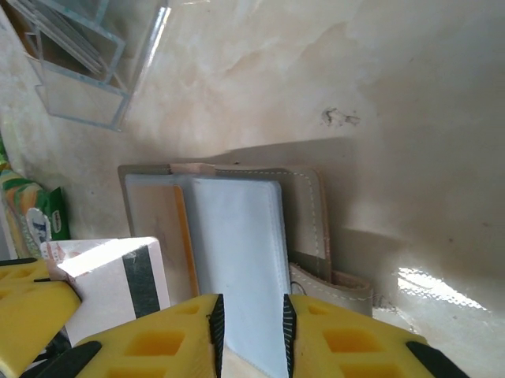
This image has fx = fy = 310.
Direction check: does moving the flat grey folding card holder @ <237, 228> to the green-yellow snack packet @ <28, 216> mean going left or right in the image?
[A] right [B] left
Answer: [B]
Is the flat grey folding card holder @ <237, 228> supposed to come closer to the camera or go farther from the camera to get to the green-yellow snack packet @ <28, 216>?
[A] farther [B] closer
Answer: [A]
